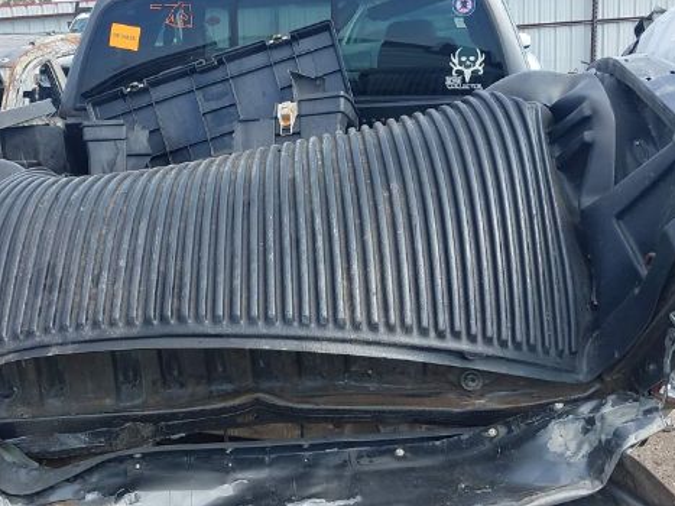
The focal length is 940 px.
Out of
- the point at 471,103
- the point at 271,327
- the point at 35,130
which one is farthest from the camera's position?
the point at 35,130

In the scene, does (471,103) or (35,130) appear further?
(35,130)

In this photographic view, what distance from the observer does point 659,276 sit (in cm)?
219

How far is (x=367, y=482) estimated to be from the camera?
236 cm

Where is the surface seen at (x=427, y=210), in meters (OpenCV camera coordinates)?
(0.22, -0.11, 2.40)

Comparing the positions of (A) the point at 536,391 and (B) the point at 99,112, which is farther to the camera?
(B) the point at 99,112

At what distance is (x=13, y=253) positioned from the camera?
2461mm

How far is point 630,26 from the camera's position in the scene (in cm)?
1859

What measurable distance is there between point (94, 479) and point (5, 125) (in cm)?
174

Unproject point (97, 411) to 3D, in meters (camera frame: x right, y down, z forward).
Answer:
(-0.63, 0.42, 2.41)

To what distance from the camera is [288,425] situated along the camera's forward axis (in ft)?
8.34

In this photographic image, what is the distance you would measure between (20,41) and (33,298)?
6.59 meters

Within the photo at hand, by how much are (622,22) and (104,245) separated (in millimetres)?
17791

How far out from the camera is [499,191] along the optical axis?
2.44m

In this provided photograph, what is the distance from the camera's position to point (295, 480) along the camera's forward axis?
2.36m

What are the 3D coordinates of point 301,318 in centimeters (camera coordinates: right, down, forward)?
(-9, 16, 224)

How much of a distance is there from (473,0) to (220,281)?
7.22 feet

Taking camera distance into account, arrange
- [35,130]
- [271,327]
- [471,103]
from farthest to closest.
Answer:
[35,130]
[471,103]
[271,327]

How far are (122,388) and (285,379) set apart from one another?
44cm

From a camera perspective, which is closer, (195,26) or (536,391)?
(536,391)

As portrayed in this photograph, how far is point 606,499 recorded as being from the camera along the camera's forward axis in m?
2.33

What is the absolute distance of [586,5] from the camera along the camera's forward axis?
61.2 feet

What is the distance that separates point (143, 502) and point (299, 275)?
696 mm
